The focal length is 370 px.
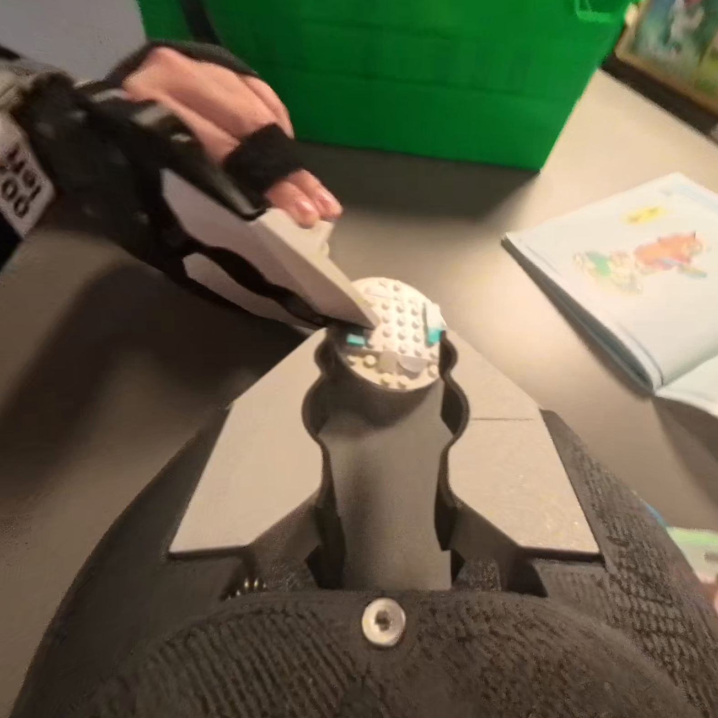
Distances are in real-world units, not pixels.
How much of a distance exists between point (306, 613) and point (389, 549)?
10.4 centimetres

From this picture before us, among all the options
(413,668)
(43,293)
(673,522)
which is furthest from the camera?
(43,293)

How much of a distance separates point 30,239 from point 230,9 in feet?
0.602

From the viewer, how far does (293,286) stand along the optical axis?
159 millimetres

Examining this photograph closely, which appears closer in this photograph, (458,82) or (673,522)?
(673,522)

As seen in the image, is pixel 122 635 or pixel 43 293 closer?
pixel 122 635

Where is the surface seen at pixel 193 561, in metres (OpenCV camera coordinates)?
(-0.027, 0.034, 0.063)

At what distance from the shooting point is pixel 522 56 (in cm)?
21.7

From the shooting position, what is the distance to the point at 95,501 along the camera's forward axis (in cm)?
15.9

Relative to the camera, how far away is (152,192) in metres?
0.165

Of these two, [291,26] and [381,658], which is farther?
[291,26]

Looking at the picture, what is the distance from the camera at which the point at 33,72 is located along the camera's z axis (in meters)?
0.156

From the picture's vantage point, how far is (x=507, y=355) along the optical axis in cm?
19.2

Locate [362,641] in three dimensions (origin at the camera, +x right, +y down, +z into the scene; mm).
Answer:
(1, 37, 48)

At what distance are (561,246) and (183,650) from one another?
26.1 centimetres

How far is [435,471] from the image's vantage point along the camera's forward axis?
0.527 feet

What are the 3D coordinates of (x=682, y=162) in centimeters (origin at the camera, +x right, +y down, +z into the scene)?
(26.6, -16.0, 28.2)

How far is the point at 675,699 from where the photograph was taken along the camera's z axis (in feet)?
0.133

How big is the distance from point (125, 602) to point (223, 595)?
1.4cm

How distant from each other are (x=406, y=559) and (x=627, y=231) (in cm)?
24.8

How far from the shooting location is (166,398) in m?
0.183

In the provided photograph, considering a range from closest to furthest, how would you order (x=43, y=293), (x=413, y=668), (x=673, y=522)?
(x=413, y=668), (x=673, y=522), (x=43, y=293)

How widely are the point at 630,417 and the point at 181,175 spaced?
22.4 centimetres
